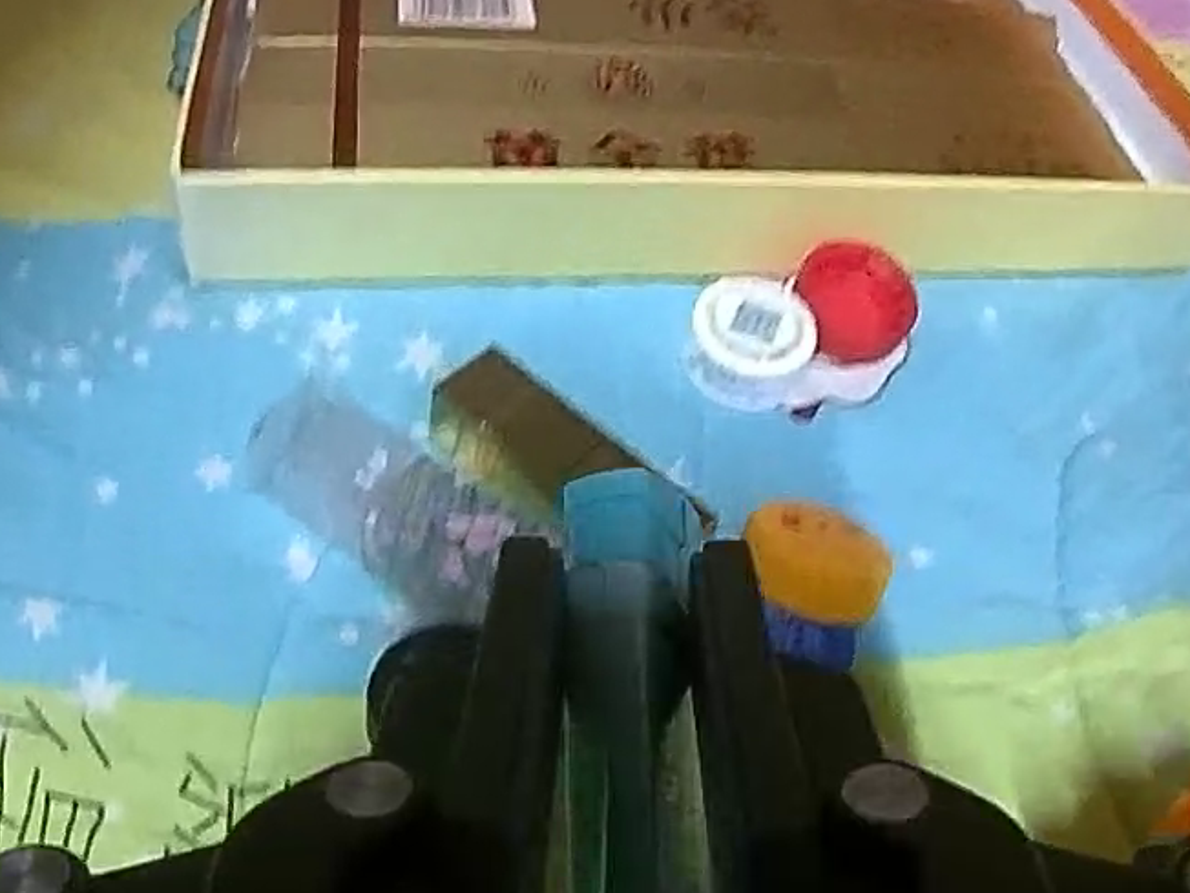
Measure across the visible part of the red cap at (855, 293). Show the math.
Real size ≈ 3.1 cm
Edge pixels: (835, 241), (881, 358)
Size in the image = sqrt((881 - 835)^2 + (358 - 241)^2) = 126 px
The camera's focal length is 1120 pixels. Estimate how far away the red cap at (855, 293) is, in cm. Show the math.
Distance = focal length * real size / size in the image = 1120 * 3.1 / 126 = 27.6 cm
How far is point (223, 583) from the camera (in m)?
0.196
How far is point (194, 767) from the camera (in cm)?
16.9
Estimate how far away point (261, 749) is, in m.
0.174
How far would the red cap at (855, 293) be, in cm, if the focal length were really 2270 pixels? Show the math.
Distance = focal length * real size / size in the image = 2270 * 3.1 / 126 = 55.8 cm
